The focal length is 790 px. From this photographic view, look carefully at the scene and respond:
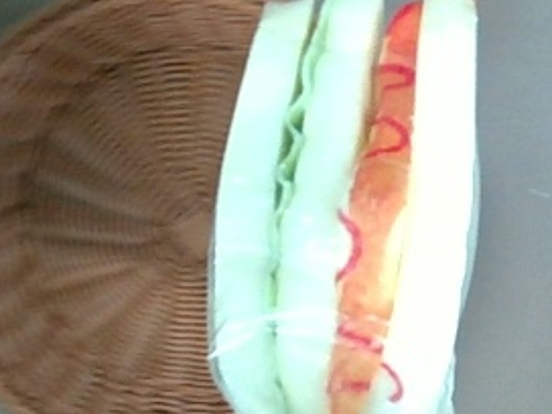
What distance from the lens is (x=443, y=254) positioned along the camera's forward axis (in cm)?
14.5

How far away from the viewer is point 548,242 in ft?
1.494

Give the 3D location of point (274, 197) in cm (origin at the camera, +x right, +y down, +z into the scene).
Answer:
(0.0, -0.2, 15.4)

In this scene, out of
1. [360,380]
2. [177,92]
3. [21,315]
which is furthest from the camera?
[21,315]

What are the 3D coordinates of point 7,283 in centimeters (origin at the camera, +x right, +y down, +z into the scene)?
(-15.7, 4.5, 49.5)

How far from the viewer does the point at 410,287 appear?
0.470 ft

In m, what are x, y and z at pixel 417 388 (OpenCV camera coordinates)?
(0.025, 0.033, 0.140)

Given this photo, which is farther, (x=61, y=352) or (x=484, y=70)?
(x=61, y=352)

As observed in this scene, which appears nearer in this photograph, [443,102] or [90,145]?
[443,102]

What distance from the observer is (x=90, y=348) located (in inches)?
19.78

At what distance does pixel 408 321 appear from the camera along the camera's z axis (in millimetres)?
142

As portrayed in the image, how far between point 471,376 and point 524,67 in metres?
0.193

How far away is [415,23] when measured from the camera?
0.547 ft

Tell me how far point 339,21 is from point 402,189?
0.144 feet

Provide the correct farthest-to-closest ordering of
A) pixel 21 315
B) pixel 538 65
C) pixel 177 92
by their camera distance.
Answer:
pixel 21 315
pixel 177 92
pixel 538 65

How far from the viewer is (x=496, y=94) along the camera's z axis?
0.443 m

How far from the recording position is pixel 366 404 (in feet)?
0.453

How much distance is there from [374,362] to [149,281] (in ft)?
1.187

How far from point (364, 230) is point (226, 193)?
0.029m

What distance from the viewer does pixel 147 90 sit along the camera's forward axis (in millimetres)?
468

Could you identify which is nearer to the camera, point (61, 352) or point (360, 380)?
point (360, 380)

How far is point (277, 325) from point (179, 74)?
33.8 centimetres

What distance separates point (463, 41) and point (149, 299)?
0.362 m
